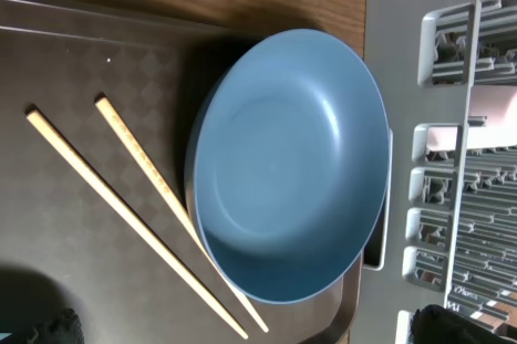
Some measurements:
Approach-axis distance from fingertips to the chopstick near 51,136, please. approximately 12.7 cm
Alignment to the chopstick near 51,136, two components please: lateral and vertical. left: 10.9 cm, then up: 1.5 cm
